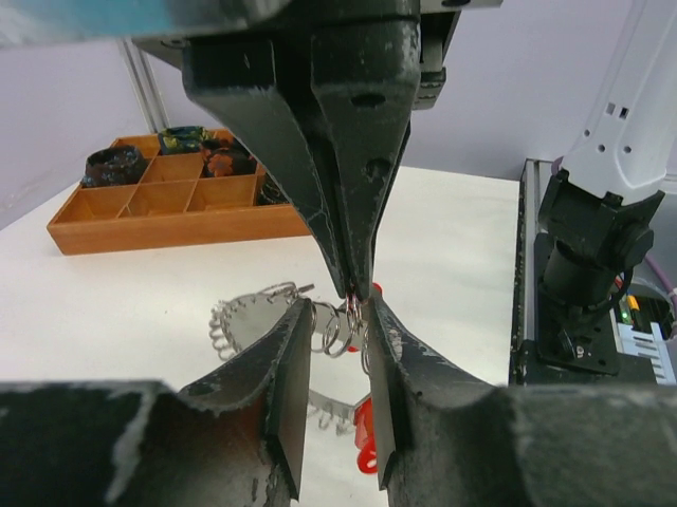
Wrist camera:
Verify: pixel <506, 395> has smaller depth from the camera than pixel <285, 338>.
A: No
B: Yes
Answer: B
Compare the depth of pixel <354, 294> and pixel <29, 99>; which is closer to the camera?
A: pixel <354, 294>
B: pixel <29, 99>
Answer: A
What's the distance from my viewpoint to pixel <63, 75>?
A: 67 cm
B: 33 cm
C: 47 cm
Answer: A
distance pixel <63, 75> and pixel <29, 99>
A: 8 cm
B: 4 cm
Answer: A
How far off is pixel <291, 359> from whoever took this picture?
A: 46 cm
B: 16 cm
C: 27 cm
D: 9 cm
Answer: D
